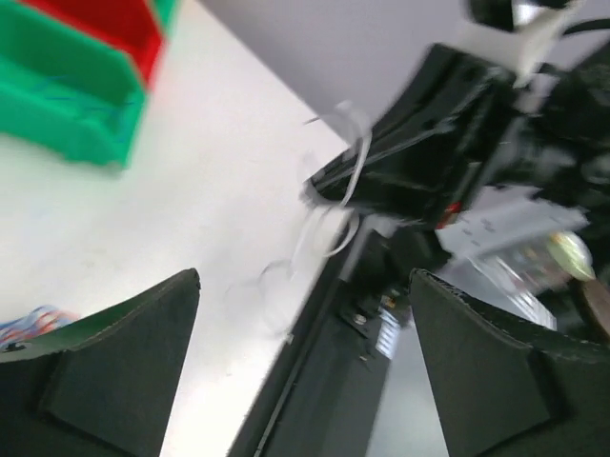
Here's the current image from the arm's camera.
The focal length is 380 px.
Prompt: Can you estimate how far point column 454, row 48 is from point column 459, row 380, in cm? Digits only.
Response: 20

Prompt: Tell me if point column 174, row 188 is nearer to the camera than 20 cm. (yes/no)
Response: No.

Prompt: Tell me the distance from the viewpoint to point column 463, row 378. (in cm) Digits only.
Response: 10

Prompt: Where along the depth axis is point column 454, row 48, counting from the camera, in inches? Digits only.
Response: 9

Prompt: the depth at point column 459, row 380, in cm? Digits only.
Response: 10

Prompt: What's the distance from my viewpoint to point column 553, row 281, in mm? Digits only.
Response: 815

